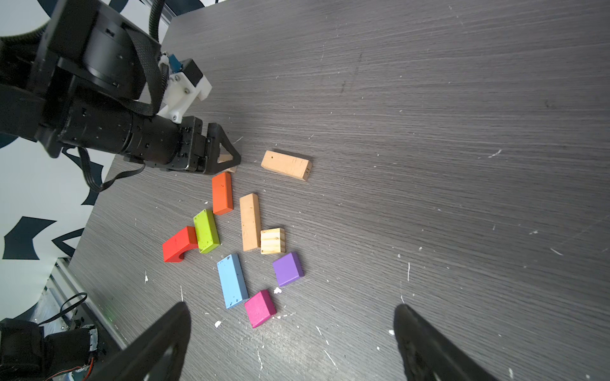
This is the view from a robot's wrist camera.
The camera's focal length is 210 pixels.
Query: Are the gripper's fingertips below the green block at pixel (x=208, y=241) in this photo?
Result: Yes.
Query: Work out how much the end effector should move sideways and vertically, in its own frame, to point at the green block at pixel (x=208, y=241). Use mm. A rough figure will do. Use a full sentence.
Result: The gripper should go 126 mm to the left and 123 mm down.
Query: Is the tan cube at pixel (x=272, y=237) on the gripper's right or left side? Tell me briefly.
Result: Left, as far as I can tell.
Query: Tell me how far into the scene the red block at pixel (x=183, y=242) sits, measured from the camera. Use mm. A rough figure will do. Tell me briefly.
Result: Roughly 330 mm from the viewpoint.
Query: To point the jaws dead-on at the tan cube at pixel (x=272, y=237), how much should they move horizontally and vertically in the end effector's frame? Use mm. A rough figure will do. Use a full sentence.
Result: The gripper should go 25 mm to the left and 88 mm down.
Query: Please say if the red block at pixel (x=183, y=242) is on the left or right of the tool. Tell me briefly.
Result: Looks like left.
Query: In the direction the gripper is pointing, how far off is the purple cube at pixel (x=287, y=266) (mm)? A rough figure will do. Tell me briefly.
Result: Roughly 130 mm.
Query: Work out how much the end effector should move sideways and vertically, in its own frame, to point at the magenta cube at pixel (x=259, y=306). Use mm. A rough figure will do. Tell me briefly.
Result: You'd move 39 mm to the left and 146 mm down.
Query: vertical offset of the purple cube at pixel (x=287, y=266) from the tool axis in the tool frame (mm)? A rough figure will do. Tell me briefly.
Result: Move 104 mm down.
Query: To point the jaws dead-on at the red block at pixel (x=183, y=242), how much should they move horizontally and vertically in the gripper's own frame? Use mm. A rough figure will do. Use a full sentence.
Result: Move the gripper 166 mm to the left and 128 mm down.
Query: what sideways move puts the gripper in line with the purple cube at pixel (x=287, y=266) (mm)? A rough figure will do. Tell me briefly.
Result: Probably 5 mm to the left.
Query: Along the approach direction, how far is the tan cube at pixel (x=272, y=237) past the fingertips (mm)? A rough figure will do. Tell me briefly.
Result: I'd say 162 mm.
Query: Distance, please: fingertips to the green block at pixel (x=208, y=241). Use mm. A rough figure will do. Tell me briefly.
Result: My estimate: 266 mm.
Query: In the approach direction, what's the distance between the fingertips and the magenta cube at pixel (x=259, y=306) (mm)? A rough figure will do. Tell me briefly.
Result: 112 mm from the fingertips.
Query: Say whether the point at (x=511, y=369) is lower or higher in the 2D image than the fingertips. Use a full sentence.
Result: The point at (x=511, y=369) is lower in the 2D image.
